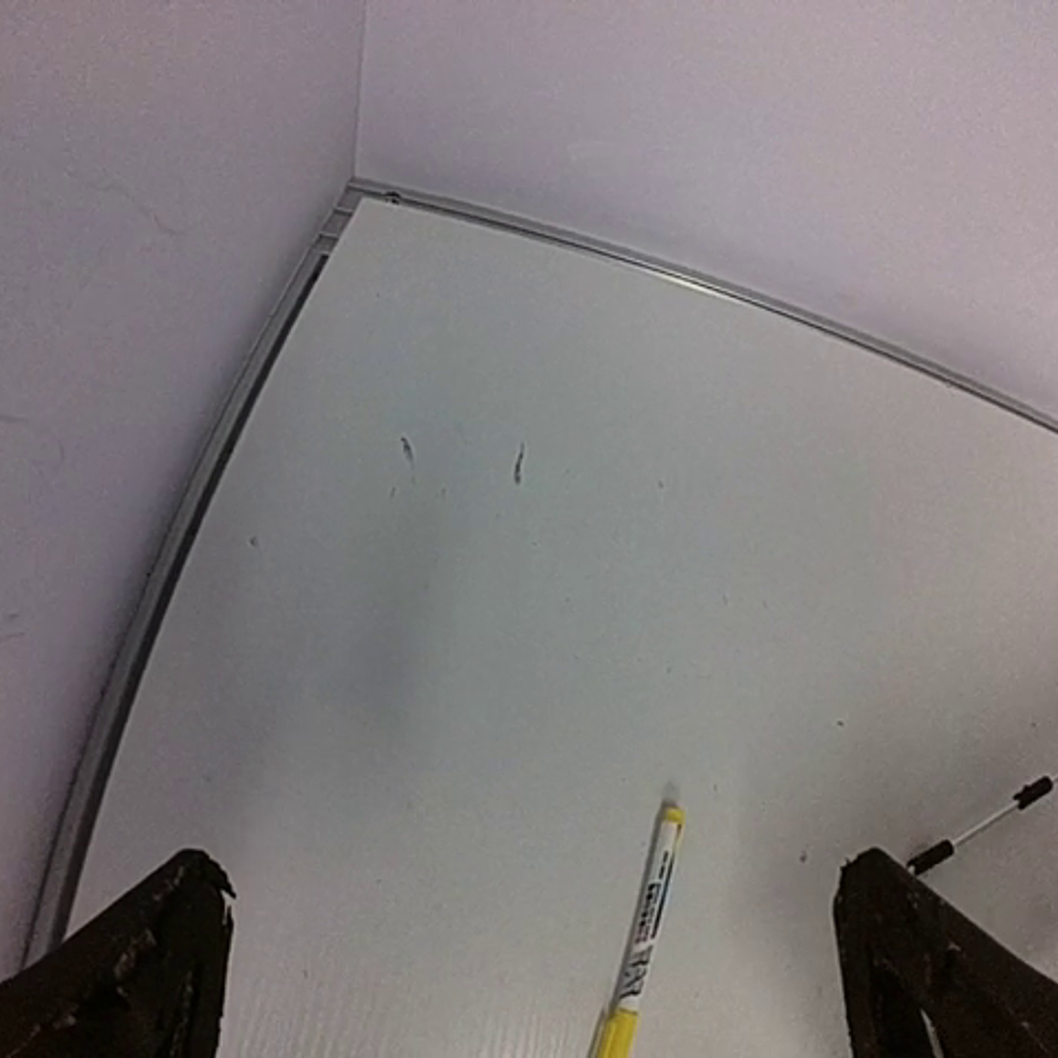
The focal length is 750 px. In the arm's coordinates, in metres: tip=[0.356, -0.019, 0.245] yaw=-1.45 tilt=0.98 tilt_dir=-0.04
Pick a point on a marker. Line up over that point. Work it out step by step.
Marker: at (618, 1023)
Going straight down, the gripper lands at: (411, 899)
Gap right in the image ≈ 0.093 m
Gap up in the image ≈ -0.060 m
Image right, in the arm's axes = (cos(yaw), sin(yaw)) = (cos(-1.45), sin(-1.45)) = (0.121, -0.993)
Image up, in the arm's axes = (-sin(yaw), cos(yaw)) = (0.993, 0.121)
Move = gap right * image right + gap up * image up = 0.093 * (0.121, -0.993) + (-0.060) * (0.993, 0.121) = (-0.048, -0.100) m
Goal = tip + move = (0.356, -0.019) + (-0.048, -0.100) = (0.308, -0.119) m
Length of the move = sqrt((-0.048)^2 + (-0.100)^2) = 0.111 m
Lined up before the move (within 0.02 m)? 0.111 >= 0.02, so no
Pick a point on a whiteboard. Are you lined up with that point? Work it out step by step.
Whiteboard: at (574, 538)
Going straight down, the gripper lands at: (411, 899)
Gap right in the image ≈ 0.075 m
Gap up in the image ≈ 0.187 m
Image right, in the arm's axes = (cos(yaw), sin(yaw)) = (cos(-1.45), sin(-1.45)) = (0.121, -0.993)
Image up, in the arm's axes = (-sin(yaw), cos(yaw)) = (0.993, 0.121)
Move = gap right * image right + gap up * image up = 0.075 * (0.121, -0.993) + 0.187 * (0.993, 0.121) = (0.195, -0.052) m
Goal = tip + move = (0.356, -0.019) + (0.195, -0.052) = (0.551, -0.071) m
Length of the move = sqrt(0.195^2 + (-0.052)^2) = 0.202 m
Lined up (within 0.02 m)? 0.202 >= 0.02, so no
